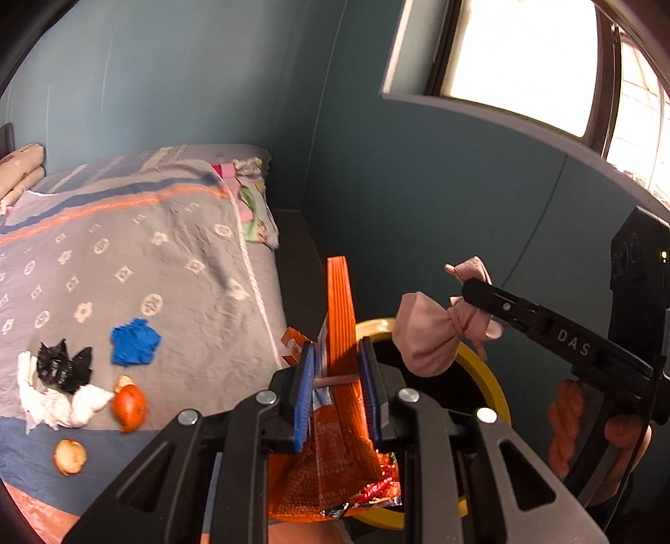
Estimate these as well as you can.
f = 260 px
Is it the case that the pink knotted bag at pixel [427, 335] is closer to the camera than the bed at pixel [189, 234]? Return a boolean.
true
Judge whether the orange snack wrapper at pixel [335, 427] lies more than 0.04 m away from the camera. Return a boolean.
true
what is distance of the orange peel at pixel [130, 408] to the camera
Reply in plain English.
Maybe 0.195 m.
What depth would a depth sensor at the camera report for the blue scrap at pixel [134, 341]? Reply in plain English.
Somewhere near 0.267 m.
